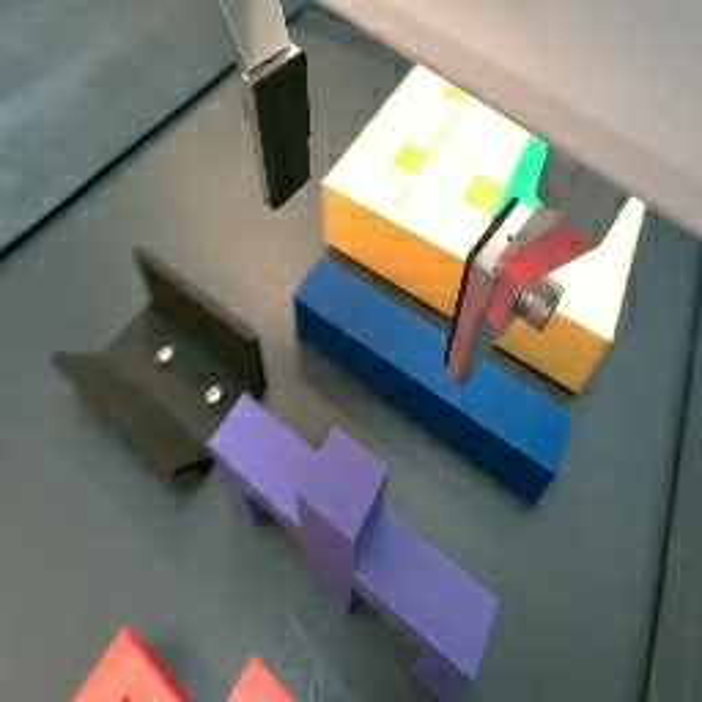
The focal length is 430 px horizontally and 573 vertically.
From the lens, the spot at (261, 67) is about 15 cm away.
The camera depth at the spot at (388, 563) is 20 cm.
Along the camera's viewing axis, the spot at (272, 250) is 39 cm out.
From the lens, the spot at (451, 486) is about 29 cm away.
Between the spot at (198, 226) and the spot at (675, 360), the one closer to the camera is the spot at (675, 360).
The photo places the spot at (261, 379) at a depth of 31 cm.
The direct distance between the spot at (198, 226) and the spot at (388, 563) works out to 31 cm.
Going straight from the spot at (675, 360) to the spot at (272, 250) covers 34 cm.
